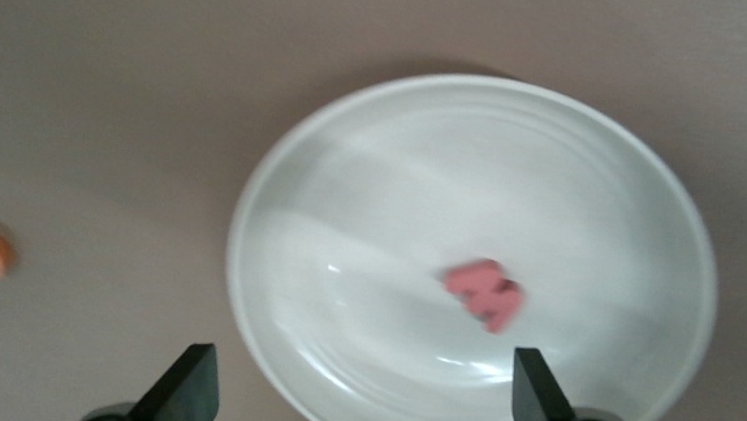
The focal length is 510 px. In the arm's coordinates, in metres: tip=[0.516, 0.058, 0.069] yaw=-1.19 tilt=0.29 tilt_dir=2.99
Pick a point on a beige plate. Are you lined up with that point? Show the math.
Beige plate: pixel (374, 198)
Where the gripper would land: (399, 253)
Gap right in the image ≈ -0.011 m
Gap up in the image ≈ 0.027 m
Image right, in the arm's axes = (cos(yaw), sin(yaw)) = (cos(-1.19), sin(-1.19)) = (0.372, -0.928)
Image up, in the arm's axes = (-sin(yaw), cos(yaw)) = (0.928, 0.372)
Move = gap right × image right + gap up × image up = -0.011 × (0.372, -0.928) + 0.027 × (0.928, 0.372) = (0.021, 0.020) m
New position = tip + move = (0.516, 0.058) + (0.021, 0.020) = (0.537, 0.078) m
Length of the move = √(0.021² + 0.020²) = 0.029 m
Lined up (within 0.02 m)? 0.029 ≥ 0.02, so no
